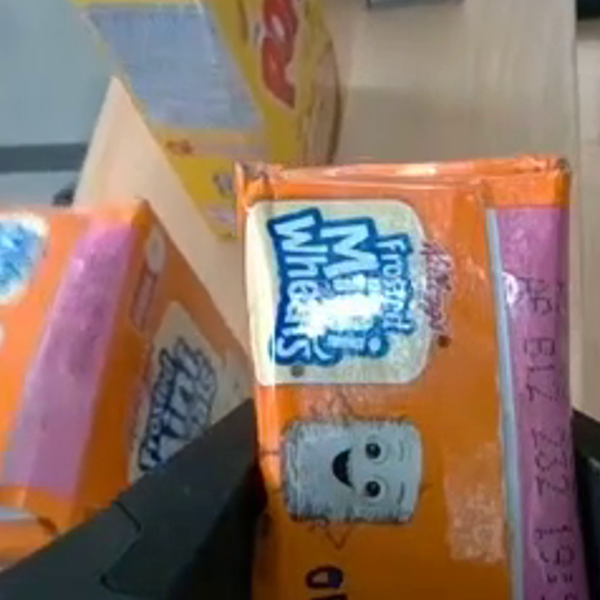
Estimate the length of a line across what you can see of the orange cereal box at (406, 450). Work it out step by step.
Actual span ≈ 3.2 cm
Edge pixels: (260, 450), (571, 450)
Span in the image = 571 - 260 = 311 px
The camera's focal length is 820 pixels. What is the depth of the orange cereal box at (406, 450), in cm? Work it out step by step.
Depth = focal length · actual span / span in the image = 820 · 3.2 / 311 = 8.4 cm
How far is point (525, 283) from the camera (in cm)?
8.9
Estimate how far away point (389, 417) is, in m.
0.084
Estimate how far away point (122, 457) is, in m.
0.155
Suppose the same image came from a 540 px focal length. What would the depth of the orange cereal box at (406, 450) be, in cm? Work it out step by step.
Depth = focal length · actual span / span in the image = 540 · 3.2 / 311 = 5.6 cm
